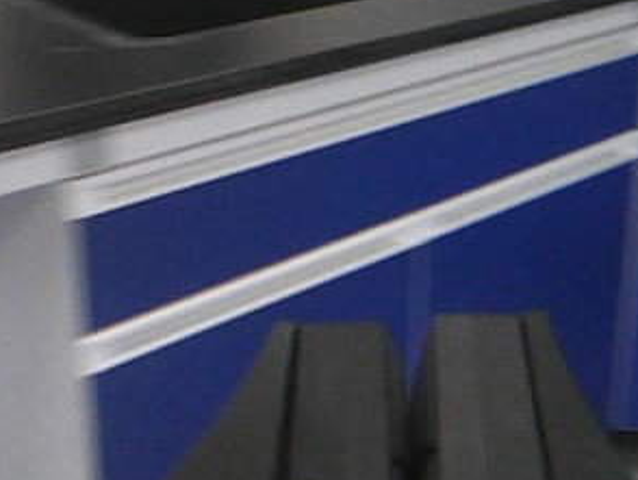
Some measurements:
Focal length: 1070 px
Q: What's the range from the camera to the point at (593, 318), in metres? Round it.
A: 1.43 m
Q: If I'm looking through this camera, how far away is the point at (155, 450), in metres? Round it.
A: 1.05 m
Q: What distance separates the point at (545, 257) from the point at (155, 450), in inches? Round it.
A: 21 in
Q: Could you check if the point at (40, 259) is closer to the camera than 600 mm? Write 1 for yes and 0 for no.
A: 0
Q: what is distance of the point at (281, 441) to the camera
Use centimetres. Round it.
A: 10 cm
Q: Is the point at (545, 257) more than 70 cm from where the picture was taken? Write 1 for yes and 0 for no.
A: 1
